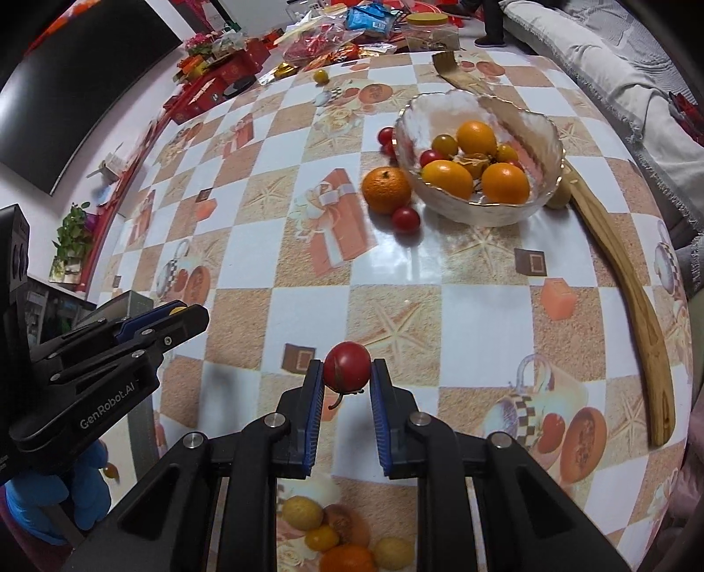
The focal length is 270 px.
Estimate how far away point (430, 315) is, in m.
0.167
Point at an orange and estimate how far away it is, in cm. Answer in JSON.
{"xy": [385, 185], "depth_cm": 17.4}
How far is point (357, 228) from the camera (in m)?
0.202
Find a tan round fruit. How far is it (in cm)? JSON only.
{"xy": [302, 513], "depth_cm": 13.1}
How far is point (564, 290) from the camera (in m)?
0.141
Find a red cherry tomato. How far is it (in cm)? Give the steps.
Position in the image: (404, 219)
Opposite edges: (391, 220), (420, 220)
Apparent size = 420 - 391 = 29 px
Real size ≈ 2.0 cm
Depth = focal length · real size / apparent size = 270 · 2.0 / 29 = 18.6 cm
